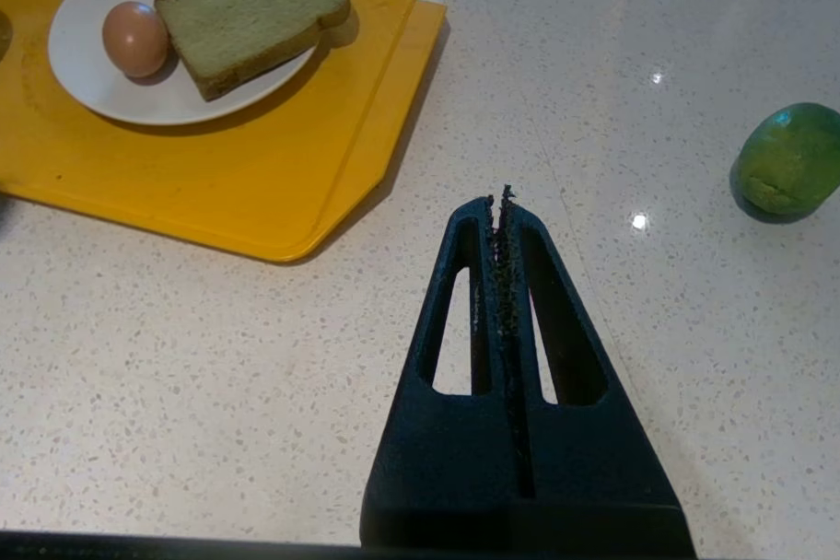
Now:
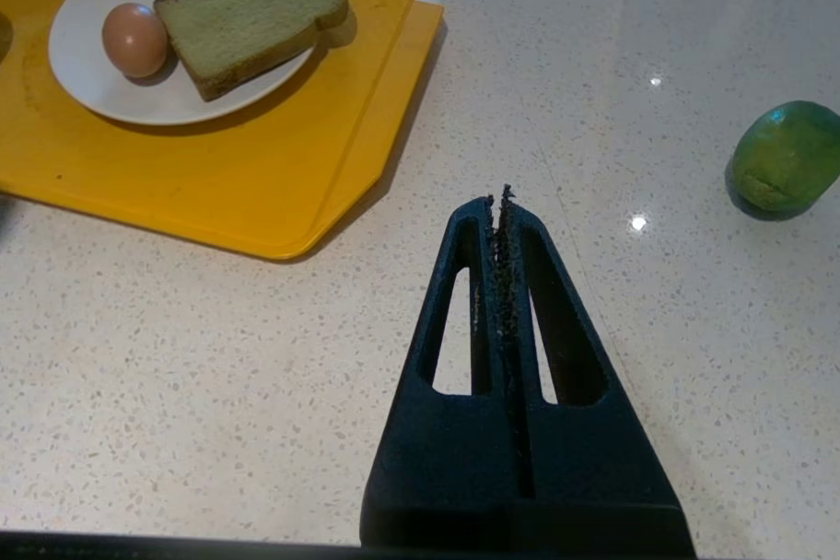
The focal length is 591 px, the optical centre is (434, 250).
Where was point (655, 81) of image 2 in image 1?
[659, 82]
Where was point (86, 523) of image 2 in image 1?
[85, 528]
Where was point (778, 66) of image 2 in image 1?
[783, 67]
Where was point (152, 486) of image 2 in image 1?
[152, 491]
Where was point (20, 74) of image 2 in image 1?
[19, 72]
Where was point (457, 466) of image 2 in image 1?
on the gripper
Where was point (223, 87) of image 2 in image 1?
[224, 86]
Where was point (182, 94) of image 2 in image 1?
[183, 94]
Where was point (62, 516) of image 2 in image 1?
[61, 520]
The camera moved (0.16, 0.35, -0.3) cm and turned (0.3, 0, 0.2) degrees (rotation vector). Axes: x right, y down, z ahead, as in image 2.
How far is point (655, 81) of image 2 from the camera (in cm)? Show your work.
Same point in image 1: (659, 82)
Lens distortion: small
Corrected for the turn = (659, 82) rotated by (-0.3, 0, -0.2) degrees = (658, 85)
Parallax in y = 85 - 81 = 4 px, too small to triangulate
Depth ≈ 47.0 cm
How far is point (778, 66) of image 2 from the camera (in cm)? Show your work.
Same point in image 1: (783, 67)
Lens distortion: small
Corrected for the turn = (783, 67) rotated by (-0.3, 0, -0.2) degrees = (782, 69)
Parallax in x = 782 - 778 = 4 px, too small to triangulate
Depth ≈ 48.2 cm
